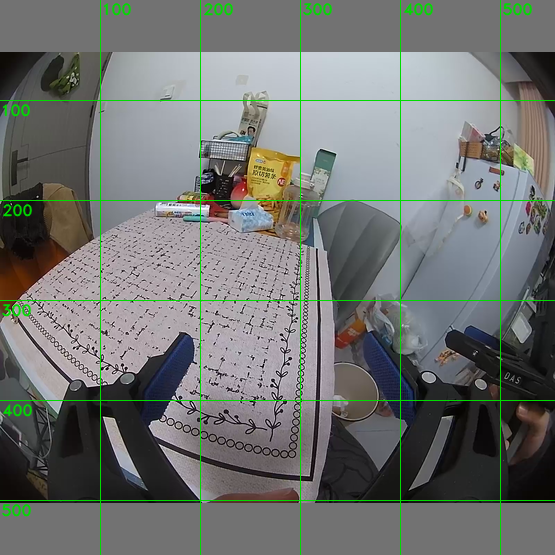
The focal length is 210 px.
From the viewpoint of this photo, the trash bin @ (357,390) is 72 centimeters away.
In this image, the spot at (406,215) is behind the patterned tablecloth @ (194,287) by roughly 62 centimeters.
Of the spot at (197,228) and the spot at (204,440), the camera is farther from the spot at (197,228).
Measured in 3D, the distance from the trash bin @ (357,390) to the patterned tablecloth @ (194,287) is 72 centimeters.
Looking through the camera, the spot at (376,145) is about 88 centimeters away.
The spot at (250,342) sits 33 centimeters from the camera.
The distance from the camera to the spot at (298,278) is 53 centimeters.
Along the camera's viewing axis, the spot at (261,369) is 29 centimeters out.
